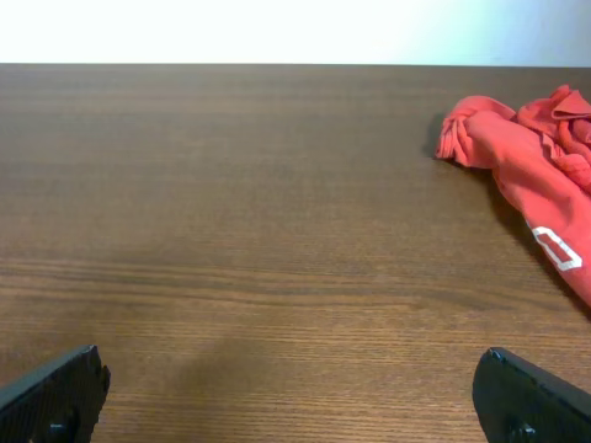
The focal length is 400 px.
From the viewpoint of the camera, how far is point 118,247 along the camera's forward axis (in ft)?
1.020

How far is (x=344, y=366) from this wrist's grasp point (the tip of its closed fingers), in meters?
0.160

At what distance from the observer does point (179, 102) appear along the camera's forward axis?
19.26 inches

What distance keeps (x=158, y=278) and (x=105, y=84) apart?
36.0cm

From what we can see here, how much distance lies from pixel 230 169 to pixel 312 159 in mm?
82

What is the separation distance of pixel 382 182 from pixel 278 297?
161 mm

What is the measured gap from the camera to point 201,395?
0.228 metres

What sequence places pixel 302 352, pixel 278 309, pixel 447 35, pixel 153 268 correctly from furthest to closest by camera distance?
pixel 447 35, pixel 153 268, pixel 278 309, pixel 302 352

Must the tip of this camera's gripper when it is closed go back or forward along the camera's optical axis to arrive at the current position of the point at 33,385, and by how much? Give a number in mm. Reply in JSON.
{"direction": "back", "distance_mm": 25}

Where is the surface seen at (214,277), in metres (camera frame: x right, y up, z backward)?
(-0.059, -0.041, -0.290)

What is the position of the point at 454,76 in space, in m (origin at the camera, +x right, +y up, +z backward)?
(0.219, 0.199, -0.551)

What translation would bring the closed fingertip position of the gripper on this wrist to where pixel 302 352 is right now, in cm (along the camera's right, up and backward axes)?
(0.6, -4.7, -15.4)

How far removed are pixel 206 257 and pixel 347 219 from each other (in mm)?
121

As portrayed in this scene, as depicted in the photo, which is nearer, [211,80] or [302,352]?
[302,352]

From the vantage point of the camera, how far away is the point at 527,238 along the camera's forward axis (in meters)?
0.324

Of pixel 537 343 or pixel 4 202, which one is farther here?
pixel 4 202

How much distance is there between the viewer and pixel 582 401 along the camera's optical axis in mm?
66

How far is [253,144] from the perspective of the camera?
42.0cm

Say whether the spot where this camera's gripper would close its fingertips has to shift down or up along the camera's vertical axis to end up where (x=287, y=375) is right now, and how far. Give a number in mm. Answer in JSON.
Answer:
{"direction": "down", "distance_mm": 57}

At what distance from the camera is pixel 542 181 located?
1.041ft

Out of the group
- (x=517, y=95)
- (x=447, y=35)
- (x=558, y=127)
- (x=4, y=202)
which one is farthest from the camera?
(x=447, y=35)

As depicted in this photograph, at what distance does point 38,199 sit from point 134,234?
108mm

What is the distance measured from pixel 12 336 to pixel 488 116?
440mm

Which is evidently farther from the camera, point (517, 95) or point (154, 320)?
point (517, 95)

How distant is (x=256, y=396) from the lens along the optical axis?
0.749 feet

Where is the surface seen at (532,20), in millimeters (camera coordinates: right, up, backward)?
(322, 274, -542)

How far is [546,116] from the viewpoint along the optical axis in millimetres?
394
